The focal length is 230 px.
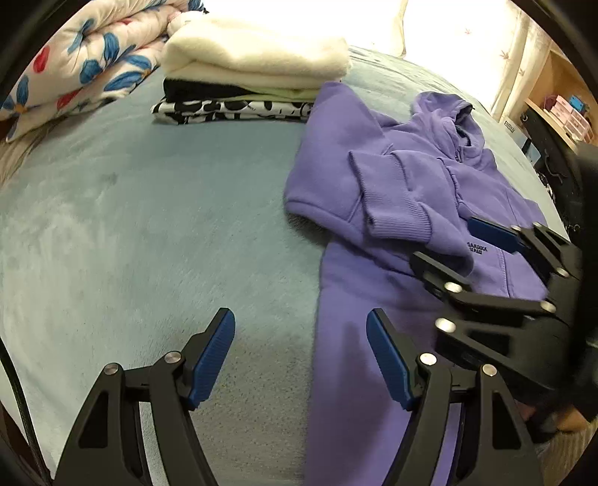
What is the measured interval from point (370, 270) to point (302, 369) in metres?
0.089

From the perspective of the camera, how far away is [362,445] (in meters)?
0.109

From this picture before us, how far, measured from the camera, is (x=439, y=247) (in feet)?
0.553

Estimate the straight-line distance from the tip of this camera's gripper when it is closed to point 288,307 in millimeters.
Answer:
30

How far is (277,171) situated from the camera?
0.228 m

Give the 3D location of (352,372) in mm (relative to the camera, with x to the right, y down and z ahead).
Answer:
(36, 79, 135)

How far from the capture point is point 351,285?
165 millimetres

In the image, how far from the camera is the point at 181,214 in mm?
186

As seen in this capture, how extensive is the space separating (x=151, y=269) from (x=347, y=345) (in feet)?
0.520

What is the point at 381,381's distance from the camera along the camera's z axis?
13.4 cm

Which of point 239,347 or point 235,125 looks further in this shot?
point 235,125

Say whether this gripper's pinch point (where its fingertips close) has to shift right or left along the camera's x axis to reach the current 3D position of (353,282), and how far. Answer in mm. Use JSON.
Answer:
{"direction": "right", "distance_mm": 41}

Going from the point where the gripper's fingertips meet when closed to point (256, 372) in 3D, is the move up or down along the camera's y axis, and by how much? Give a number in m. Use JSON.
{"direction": "down", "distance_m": 0.043}

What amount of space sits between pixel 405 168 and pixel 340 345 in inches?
7.14

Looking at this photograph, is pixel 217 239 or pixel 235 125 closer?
pixel 217 239

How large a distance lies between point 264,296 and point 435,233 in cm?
14.6

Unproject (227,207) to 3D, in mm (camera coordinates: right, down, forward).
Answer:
(-63, -41, 196)

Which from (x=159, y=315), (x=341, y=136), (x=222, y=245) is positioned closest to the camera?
(x=159, y=315)

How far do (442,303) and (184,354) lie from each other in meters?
0.189

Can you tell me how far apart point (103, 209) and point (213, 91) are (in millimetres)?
215

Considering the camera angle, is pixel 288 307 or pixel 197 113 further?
pixel 197 113

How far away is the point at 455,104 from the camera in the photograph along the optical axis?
0.376 meters

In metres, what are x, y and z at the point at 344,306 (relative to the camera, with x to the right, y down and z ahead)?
(0.032, 0.037, 0.155)

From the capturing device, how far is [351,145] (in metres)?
0.214

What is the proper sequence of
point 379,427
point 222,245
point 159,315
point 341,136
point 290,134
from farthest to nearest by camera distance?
point 290,134 > point 341,136 > point 222,245 > point 159,315 > point 379,427

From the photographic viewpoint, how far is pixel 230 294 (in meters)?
0.159

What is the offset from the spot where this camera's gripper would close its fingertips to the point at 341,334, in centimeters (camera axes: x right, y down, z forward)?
(2.9, 1.9, 1.5)
